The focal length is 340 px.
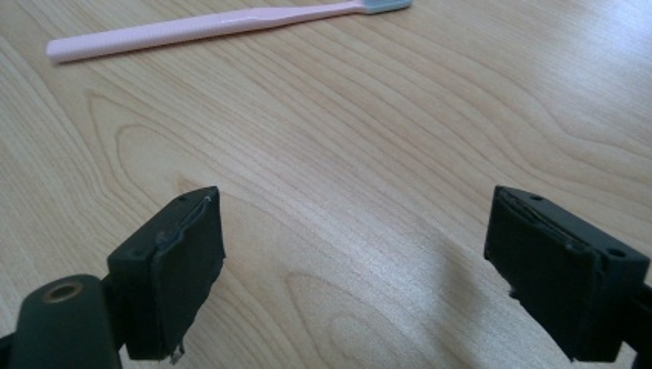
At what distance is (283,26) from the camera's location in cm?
17.6

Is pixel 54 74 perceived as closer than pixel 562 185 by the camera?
No

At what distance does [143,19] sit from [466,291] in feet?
0.678

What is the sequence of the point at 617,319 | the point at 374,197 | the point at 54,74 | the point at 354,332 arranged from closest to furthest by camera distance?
the point at 617,319 < the point at 354,332 < the point at 374,197 < the point at 54,74

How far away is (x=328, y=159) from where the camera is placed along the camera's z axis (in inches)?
5.37

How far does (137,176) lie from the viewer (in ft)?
0.440

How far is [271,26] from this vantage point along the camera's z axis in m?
0.174

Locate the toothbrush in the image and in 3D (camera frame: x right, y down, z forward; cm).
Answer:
(214, 26), at (-5.6, -8.0, 16.9)

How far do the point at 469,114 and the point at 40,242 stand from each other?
17.7 cm

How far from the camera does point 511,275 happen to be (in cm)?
8.2

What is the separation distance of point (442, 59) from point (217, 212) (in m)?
0.132

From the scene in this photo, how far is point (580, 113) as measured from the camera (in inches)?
5.71

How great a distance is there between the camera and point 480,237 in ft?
0.392

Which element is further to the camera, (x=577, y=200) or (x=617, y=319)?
(x=577, y=200)

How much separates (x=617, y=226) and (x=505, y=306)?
5.5 cm

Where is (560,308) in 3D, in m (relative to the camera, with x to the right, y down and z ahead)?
(0.048, 0.025, 0.067)

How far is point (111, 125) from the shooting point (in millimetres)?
147

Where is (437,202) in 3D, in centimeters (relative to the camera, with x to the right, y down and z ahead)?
(4.2, 0.7, 12.6)
